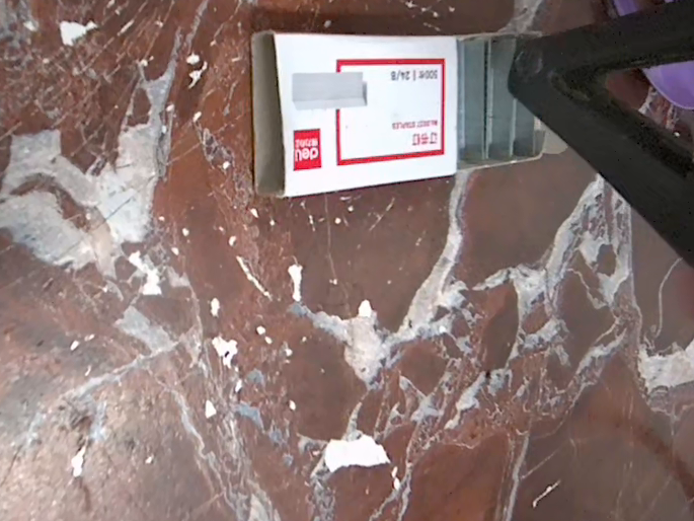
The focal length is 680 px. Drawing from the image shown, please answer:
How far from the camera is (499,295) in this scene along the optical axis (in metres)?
0.26

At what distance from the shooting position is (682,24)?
0.19 meters

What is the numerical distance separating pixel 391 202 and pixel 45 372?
116 mm

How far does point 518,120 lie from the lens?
0.787ft

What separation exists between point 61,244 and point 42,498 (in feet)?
0.18

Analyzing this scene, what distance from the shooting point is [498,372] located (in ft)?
0.88

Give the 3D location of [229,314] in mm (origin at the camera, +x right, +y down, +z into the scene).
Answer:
(-33, 13, 185)

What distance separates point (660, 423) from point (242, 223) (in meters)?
0.24

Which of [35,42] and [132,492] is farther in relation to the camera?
[132,492]

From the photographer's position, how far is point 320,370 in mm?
210

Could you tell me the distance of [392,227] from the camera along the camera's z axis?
222 mm

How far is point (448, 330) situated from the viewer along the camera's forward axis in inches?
9.71

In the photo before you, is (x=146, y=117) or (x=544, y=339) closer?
(x=146, y=117)

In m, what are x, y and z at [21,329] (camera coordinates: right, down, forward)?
(-0.074, 0.015, 0.146)

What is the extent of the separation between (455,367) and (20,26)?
17.7 cm

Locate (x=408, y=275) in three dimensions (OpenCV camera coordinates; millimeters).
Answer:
(17, 3, 230)

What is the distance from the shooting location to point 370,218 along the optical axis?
0.705ft

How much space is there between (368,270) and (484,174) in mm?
59

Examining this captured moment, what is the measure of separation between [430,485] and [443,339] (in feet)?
0.15

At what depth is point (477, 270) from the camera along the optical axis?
9.94 inches

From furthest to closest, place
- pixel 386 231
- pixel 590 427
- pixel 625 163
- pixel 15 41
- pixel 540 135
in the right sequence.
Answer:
pixel 590 427 > pixel 540 135 > pixel 386 231 > pixel 625 163 > pixel 15 41

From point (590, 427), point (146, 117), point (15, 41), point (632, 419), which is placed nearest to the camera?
point (15, 41)

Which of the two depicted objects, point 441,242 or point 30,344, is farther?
point 441,242
